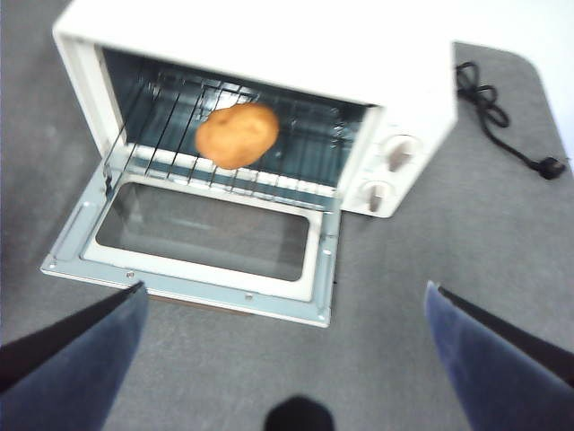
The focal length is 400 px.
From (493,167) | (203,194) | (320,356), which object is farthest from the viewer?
(493,167)

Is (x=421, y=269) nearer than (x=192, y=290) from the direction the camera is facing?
No

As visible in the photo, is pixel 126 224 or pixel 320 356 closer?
pixel 320 356

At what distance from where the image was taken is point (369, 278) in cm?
48.9

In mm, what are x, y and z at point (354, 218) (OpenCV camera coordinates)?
(80, 6, 531)

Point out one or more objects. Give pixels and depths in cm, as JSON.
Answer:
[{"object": "oven", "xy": [268, 45], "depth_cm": 36.7}, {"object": "potato", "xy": [237, 135], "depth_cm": 40.5}]

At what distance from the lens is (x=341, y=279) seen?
48.3 centimetres

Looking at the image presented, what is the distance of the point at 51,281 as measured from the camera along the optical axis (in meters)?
0.43

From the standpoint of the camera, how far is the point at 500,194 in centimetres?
59.2

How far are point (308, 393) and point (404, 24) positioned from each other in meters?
0.39

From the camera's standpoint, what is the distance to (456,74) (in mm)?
660

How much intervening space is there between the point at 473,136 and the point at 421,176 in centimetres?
13.7

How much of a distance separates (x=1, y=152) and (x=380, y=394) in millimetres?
525

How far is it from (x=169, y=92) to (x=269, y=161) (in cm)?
16.4

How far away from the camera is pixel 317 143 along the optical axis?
0.53m

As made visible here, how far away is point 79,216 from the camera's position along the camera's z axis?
0.43m

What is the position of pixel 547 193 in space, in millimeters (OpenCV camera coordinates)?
(379, -31, 608)

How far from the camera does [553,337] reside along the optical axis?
485 mm
